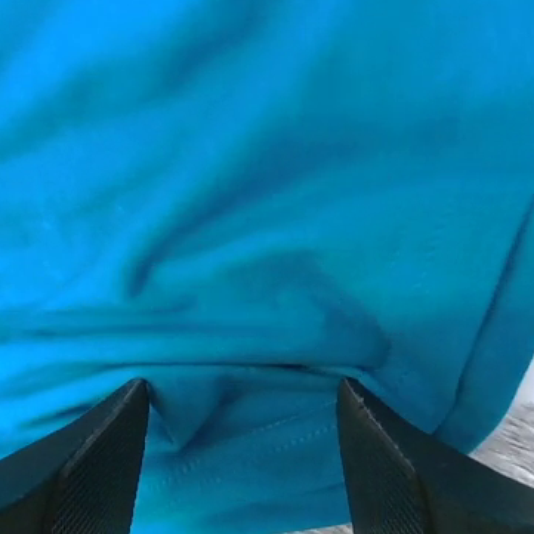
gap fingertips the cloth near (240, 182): 53 millimeters
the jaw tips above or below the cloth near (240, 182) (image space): below
